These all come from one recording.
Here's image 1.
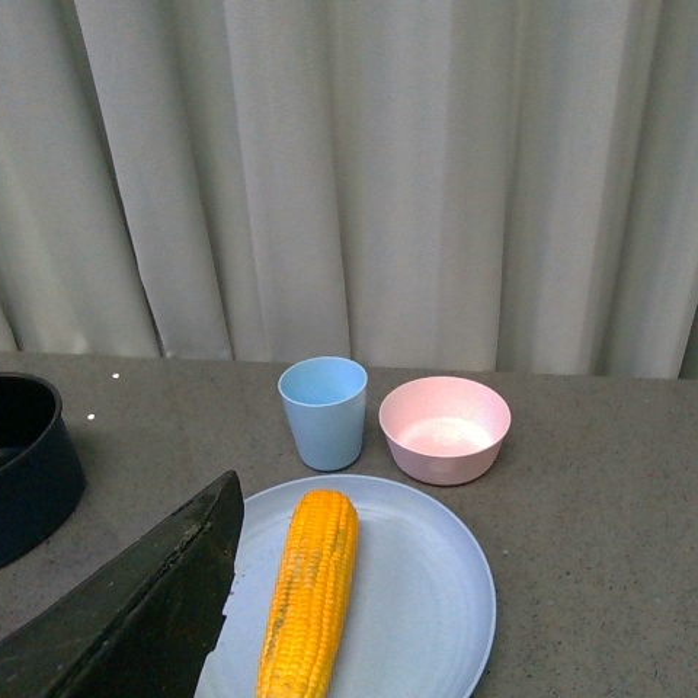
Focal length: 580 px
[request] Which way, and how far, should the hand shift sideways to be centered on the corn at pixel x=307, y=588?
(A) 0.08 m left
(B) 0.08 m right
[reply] (A) 0.08 m left
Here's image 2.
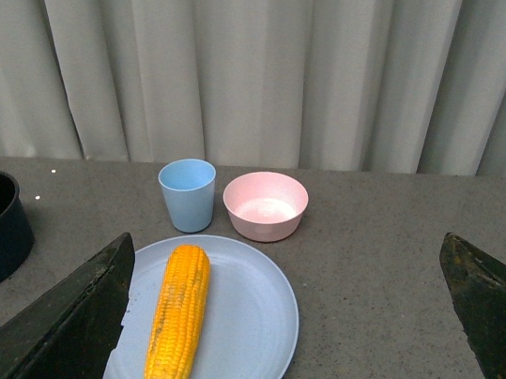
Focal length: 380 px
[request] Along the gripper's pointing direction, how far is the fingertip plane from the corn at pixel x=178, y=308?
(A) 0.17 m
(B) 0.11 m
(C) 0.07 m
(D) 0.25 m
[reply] (A) 0.17 m
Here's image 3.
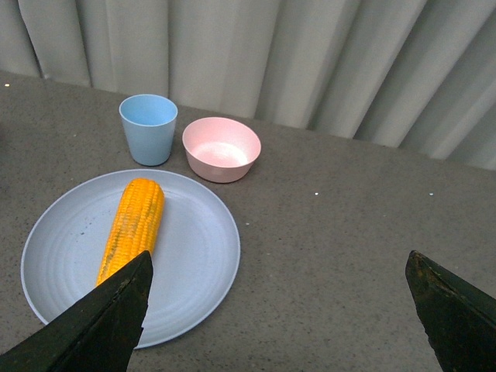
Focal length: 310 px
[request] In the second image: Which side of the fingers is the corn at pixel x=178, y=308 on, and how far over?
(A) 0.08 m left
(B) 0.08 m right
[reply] (A) 0.08 m left
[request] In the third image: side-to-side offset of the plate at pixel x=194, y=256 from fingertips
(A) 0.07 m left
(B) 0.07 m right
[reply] (A) 0.07 m left
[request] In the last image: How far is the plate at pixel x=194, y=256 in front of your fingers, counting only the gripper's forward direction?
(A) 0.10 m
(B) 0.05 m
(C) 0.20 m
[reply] (C) 0.20 m
